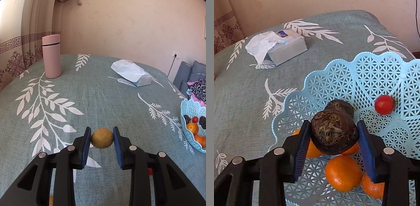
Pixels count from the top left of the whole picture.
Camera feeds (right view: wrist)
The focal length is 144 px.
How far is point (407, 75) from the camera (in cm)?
17.3
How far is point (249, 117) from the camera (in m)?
0.239
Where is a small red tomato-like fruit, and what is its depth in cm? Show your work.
Pixel: (384, 105)
Edge pixels: (384, 94), (384, 115)
Span in the image = 115 - 94 = 21 px
Physical span ~ 2.6 cm
Distance from the camera = focal length * physical span / span in the image = 144 * 2.6 / 21 = 17.8 cm
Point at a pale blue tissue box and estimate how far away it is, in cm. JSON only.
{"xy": [287, 49], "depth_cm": 32.4}
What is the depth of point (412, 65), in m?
0.165
